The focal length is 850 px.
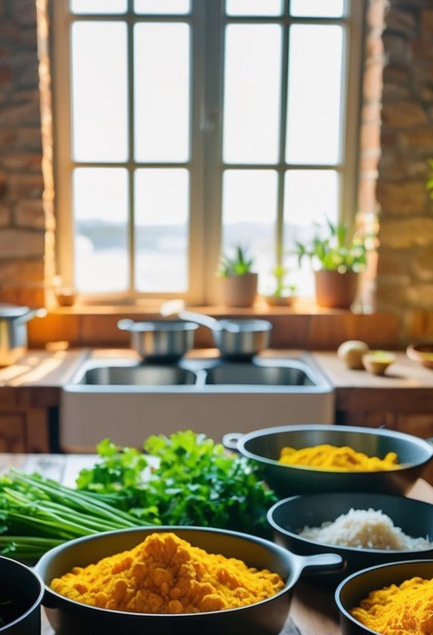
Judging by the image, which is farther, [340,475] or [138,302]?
[138,302]

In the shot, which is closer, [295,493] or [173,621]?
[173,621]

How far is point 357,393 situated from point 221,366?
2.05 feet

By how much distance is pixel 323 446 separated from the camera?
1675 mm

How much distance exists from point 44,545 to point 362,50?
2.97 metres

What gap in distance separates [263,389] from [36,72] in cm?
159

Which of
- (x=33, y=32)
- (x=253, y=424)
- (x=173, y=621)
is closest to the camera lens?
(x=173, y=621)

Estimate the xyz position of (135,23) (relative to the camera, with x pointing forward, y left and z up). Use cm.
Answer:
(364, 34, 123)

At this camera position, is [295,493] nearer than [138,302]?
Yes

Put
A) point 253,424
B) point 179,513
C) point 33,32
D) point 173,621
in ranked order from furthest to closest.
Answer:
point 33,32 → point 253,424 → point 179,513 → point 173,621

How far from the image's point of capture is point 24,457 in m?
2.05

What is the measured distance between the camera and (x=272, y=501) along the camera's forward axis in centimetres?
147

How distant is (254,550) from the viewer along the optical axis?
48.3 inches

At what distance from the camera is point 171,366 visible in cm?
323

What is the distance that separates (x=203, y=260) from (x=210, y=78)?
0.77 m

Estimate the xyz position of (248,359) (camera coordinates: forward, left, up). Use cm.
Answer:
(331, -12, -16)

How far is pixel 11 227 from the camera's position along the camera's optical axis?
3476 mm

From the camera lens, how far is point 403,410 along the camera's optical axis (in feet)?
9.53

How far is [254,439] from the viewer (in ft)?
5.63

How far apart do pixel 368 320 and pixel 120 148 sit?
4.24 feet

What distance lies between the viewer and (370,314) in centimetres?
359

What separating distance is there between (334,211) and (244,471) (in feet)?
8.10

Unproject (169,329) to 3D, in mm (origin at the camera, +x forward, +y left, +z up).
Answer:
(3196, 176, -46)
